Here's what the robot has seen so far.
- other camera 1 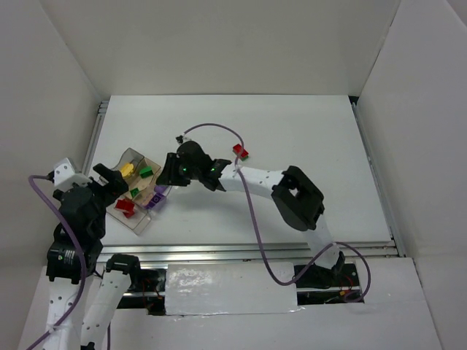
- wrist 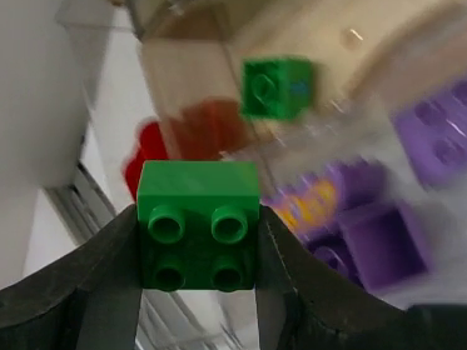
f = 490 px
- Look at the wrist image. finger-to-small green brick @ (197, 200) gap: 2.7 cm.
